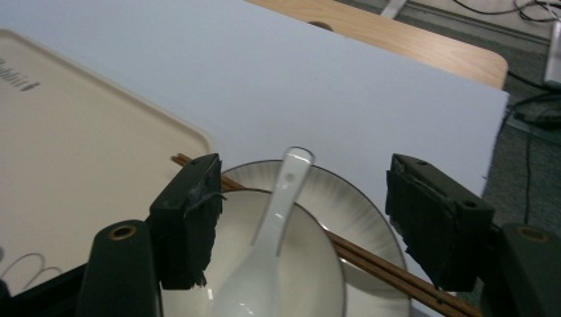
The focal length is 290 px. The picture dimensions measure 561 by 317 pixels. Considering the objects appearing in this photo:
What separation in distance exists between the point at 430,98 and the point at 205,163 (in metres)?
0.305

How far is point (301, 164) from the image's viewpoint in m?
0.174

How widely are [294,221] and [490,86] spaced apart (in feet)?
0.991

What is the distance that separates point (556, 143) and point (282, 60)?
1292 millimetres

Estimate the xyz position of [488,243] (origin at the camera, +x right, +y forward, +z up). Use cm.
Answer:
(4.9, 6.7, -2.0)

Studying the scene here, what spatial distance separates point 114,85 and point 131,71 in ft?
0.104

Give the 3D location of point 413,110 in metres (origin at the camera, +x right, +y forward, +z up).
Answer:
(0.145, 0.312, 0.052)

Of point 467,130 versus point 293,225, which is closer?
point 293,225

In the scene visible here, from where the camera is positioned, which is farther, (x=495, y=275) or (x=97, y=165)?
(x=97, y=165)

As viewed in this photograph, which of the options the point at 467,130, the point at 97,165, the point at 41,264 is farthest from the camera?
the point at 467,130

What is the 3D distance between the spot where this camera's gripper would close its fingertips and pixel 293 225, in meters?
0.085

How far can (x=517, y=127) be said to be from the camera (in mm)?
1131

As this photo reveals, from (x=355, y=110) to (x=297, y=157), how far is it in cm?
16.3

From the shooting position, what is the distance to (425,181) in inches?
3.19

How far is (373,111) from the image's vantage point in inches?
12.25

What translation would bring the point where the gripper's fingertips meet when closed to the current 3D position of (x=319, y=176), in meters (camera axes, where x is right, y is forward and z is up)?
(0.024, 0.130, -0.009)

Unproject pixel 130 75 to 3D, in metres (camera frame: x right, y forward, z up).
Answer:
(-0.178, 0.340, 0.098)

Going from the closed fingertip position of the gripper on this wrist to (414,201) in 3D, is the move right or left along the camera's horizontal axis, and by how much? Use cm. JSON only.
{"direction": "right", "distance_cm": 3.0}

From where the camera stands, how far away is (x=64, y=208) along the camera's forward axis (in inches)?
10.04

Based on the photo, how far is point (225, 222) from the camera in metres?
0.199

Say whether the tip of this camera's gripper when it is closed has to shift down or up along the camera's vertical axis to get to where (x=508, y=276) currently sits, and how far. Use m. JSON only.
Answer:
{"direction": "down", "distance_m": 0.017}

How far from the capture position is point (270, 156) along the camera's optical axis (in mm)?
283

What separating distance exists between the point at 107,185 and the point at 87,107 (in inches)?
4.19

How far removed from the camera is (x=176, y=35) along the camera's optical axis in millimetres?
378

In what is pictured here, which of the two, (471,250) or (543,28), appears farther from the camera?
(543,28)

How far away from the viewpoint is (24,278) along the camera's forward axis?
226 mm

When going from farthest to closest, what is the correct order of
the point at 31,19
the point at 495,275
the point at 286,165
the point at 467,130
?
the point at 31,19 > the point at 467,130 > the point at 286,165 > the point at 495,275
